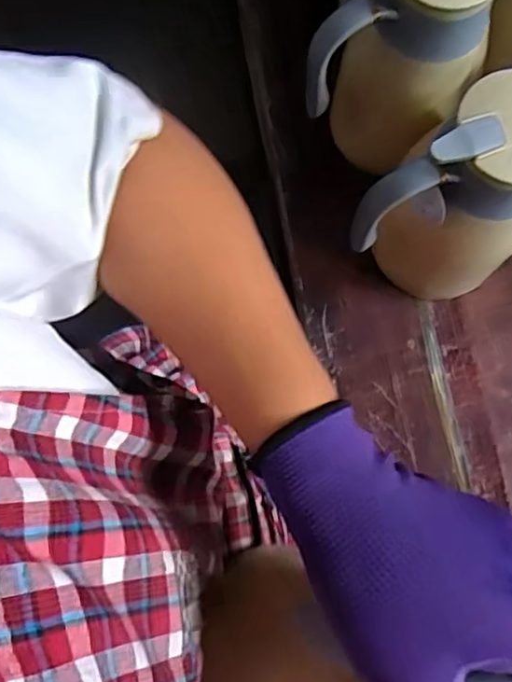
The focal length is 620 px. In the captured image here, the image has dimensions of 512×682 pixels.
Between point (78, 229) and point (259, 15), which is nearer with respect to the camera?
point (78, 229)

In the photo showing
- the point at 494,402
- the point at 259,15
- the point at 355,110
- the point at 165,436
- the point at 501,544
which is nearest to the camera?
the point at 501,544

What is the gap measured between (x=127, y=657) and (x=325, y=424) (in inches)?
4.16

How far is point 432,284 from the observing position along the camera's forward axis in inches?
24.29

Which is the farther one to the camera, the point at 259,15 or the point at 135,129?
the point at 259,15

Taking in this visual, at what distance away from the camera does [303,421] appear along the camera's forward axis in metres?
0.24

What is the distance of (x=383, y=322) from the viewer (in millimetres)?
648

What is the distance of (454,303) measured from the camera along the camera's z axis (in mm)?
646

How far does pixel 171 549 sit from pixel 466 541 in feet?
0.40

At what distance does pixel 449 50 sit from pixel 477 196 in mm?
129

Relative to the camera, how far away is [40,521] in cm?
20.9

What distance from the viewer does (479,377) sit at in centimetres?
63.8

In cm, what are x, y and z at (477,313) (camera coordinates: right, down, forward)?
(23.6, -2.9, 64.4)

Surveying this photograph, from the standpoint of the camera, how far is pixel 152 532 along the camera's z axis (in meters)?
0.26

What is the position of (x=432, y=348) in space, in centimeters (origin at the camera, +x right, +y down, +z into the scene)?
(18.7, 0.8, 64.3)

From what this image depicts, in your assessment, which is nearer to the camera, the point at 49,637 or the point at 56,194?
the point at 49,637

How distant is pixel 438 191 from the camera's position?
0.46 meters

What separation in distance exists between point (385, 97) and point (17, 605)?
50.4 centimetres

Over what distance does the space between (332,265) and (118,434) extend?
0.49 m

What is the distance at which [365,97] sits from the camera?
55.3cm

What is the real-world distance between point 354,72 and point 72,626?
0.48 metres

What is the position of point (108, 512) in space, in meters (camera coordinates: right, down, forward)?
(-0.055, 0.064, 0.237)

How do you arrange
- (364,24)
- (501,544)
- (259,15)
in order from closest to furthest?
(501,544) → (364,24) → (259,15)
